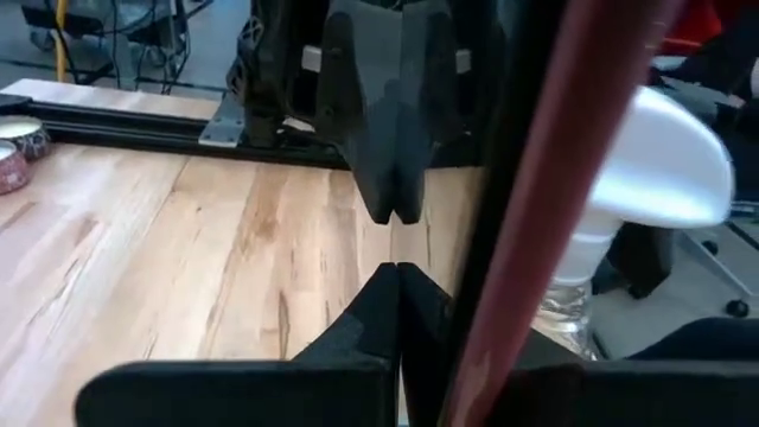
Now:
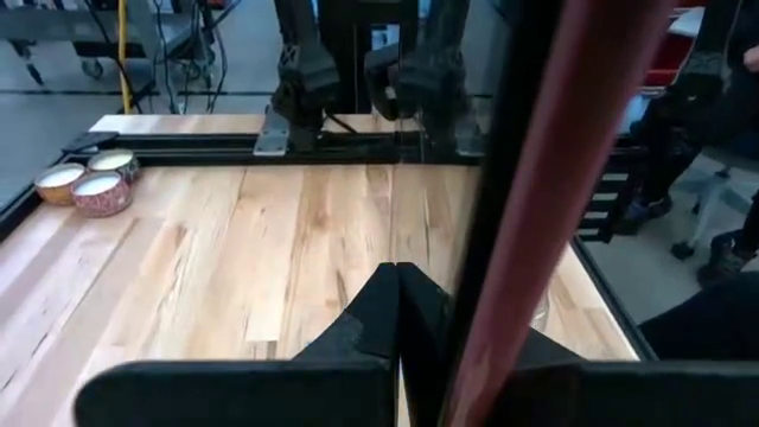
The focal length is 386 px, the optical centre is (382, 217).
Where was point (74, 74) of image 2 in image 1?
[18, 42]
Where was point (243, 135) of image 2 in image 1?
[190, 120]
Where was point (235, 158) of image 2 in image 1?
[174, 144]
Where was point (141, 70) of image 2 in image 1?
[100, 49]
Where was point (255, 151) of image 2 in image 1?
[201, 139]
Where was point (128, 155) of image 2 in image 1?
[34, 125]
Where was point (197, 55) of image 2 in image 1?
[164, 42]
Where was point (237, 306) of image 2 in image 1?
[143, 328]
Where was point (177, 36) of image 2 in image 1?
[141, 17]
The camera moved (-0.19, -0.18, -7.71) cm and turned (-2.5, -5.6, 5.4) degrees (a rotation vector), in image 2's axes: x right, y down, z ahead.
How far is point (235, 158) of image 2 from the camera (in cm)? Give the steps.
Match in image 1: (174, 144)
Lens distortion: small
Without the rotation = (174, 144) rotated by (2.5, 5.6, -5.4) degrees = (213, 148)
Parallax in x = 213 - 235 = -22 px
Pixels from centre = 213 - 382 = -169 px
Depth = (focal length × move right - pixels from centre × move ahead) / parallax = (386 × (-0.19) - (-169) × (-7.71)) / (-22) = (-73.34 - 1302.99) / (-22) = -1376.33 / (-22) = 62.6 cm
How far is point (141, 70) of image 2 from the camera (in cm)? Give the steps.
Match in image 1: (100, 49)
Lens distortion: small
Without the rotation = (100, 49) rotated by (2.5, 5.6, -5.4) degrees = (136, 65)
Parallax in x = 136 - 141 = -5 px, too small to triangulate
Estimated depth ≈ 239.7 cm
